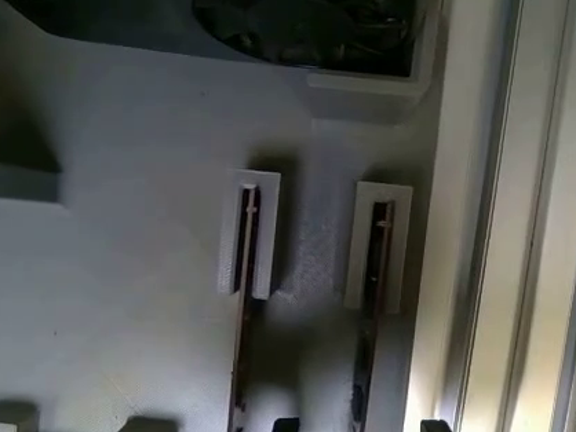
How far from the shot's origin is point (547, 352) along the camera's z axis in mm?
169

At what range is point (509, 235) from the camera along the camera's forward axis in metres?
0.17

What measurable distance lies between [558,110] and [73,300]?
16.5cm

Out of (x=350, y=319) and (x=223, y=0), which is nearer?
(x=223, y=0)

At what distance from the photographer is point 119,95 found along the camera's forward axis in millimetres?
175

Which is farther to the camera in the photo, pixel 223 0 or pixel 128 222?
pixel 128 222

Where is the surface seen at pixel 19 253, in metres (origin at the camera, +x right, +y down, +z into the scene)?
(-0.085, 0.012, 0.177)

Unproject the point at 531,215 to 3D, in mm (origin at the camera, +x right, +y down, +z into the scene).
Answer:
(78, 0, 170)

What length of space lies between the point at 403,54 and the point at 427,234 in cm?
6.1

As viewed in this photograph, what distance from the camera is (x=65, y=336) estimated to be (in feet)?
0.58

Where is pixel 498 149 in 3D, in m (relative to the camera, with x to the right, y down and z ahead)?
(0.066, -0.021, 0.171)

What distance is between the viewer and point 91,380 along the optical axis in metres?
0.18

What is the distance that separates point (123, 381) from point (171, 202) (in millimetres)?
60

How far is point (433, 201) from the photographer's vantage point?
171 millimetres

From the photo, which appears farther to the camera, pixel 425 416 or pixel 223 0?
pixel 425 416

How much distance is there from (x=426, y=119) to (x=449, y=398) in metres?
0.09

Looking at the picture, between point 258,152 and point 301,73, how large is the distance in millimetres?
27

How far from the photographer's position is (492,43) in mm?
171

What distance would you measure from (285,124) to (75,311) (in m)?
0.09

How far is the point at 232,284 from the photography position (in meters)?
0.15

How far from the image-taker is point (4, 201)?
17.8 cm
